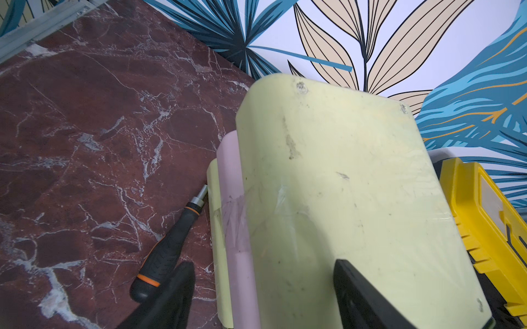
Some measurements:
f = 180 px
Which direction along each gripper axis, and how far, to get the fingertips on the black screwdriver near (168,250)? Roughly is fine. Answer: 12 cm left, 11 cm down and 10 cm forward.
